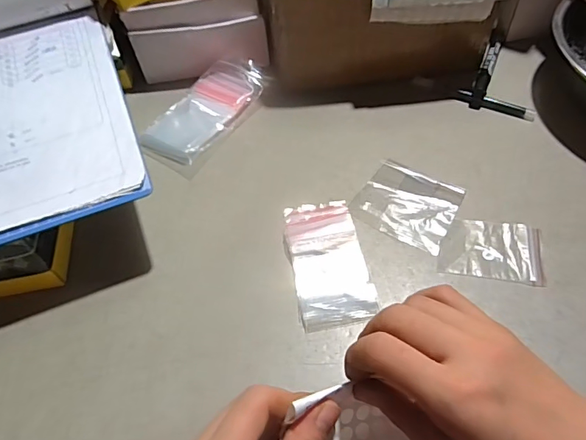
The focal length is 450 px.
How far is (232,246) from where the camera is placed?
0.41 meters

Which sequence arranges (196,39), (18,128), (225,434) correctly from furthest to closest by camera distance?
1. (196,39)
2. (18,128)
3. (225,434)

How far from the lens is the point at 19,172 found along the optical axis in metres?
0.37

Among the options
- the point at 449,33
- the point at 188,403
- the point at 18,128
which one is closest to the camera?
the point at 188,403

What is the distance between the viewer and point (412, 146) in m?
0.47

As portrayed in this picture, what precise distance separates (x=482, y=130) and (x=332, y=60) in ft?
0.61

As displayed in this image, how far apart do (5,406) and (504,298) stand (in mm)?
396

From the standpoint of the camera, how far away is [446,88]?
53.7cm

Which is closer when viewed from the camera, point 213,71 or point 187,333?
point 187,333

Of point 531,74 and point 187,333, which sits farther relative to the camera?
point 531,74

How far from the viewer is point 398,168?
0.45 metres

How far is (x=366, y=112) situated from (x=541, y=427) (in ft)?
1.23

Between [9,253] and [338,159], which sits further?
[338,159]

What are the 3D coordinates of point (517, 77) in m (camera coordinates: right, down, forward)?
(0.273, -0.173, 0.531)

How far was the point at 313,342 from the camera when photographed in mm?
349

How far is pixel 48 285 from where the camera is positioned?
386mm

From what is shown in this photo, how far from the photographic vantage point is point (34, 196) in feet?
1.17

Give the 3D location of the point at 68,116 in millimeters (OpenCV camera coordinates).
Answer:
(-199, -92, 407)

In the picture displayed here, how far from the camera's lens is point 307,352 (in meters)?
0.34

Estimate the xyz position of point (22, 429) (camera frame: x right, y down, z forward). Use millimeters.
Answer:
(-196, 152, 334)

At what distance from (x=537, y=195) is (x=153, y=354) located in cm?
37.3

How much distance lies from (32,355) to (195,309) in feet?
0.43

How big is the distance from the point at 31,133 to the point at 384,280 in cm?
33.1
